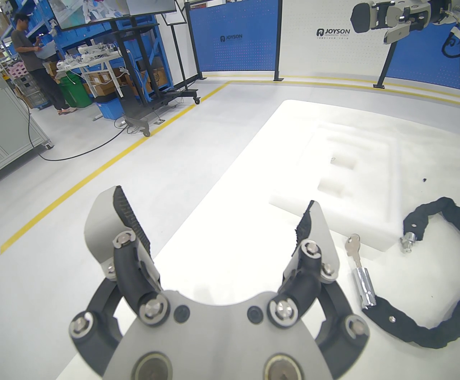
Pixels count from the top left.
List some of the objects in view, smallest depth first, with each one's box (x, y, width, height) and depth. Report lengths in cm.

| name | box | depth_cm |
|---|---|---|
| silver key | [345, 234, 31, 75] | 22.9 |
| white foam block | [270, 122, 132, 129] | 33.2 |
| white workbench | [57, 51, 66, 47] | 186.7 |
| black monitor stand | [110, 17, 90, 120] | 196.1 |
| blue plastic bin | [96, 98, 28, 22] | 237.6 |
| cardboard box | [43, 62, 15, 16] | 250.4 |
| blue partition panel | [190, 0, 88, 71] | 259.1 |
| cardboard box | [154, 67, 14, 20] | 268.1 |
| green bin | [59, 72, 33, 36] | 285.5 |

